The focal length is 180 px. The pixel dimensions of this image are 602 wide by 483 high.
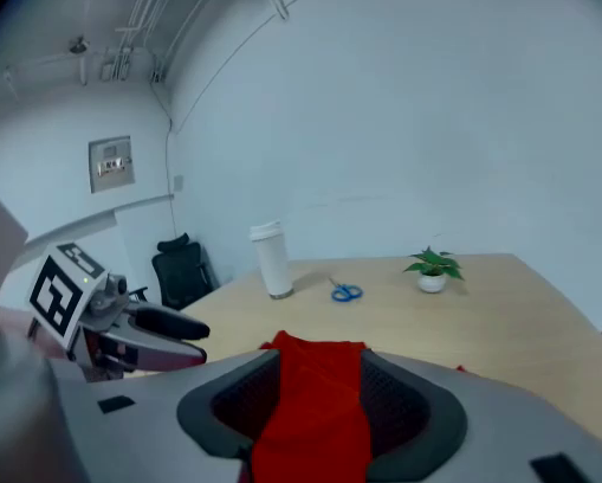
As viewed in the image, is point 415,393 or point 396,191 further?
point 396,191

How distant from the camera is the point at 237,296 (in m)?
0.53

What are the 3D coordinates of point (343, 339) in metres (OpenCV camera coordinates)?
(0.069, 0.161, 0.263)

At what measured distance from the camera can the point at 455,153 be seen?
1.392ft

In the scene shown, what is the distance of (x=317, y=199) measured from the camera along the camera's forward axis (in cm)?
80.1

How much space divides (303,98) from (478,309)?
95.5 cm

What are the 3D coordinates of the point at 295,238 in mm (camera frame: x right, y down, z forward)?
(-31, -16, 942)

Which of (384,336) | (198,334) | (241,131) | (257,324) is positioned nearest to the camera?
(198,334)

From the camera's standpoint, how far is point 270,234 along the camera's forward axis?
41.5 cm

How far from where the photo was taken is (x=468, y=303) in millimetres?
246

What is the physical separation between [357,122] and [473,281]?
0.65m

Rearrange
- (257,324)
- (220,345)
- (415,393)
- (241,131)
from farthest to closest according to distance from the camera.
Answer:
1. (241,131)
2. (257,324)
3. (220,345)
4. (415,393)

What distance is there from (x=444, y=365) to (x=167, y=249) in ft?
6.96

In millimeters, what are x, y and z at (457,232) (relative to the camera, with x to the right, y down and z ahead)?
(519, -44, 475)

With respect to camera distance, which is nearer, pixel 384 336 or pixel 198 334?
pixel 198 334

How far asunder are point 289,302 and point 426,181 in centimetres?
57.7

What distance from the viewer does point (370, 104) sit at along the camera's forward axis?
0.55 meters

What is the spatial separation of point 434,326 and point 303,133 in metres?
0.85

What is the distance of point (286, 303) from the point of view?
42.5cm

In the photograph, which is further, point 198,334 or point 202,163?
point 202,163

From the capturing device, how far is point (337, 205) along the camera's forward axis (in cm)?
74.6

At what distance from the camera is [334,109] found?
2.101 ft

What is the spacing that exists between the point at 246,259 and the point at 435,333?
1255mm
